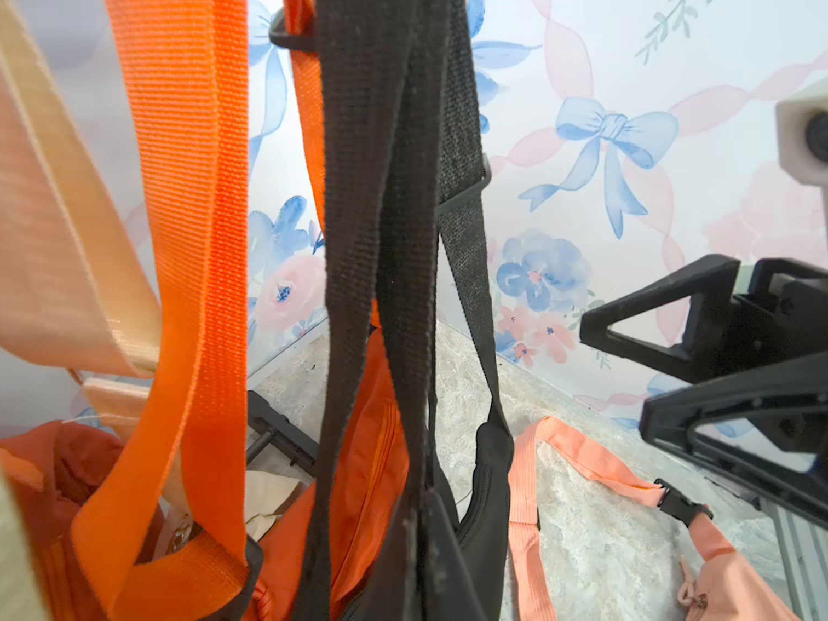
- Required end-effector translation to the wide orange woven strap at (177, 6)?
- Travel 5.7 centimetres left, 10.7 centimetres up and 4.5 centimetres forward.
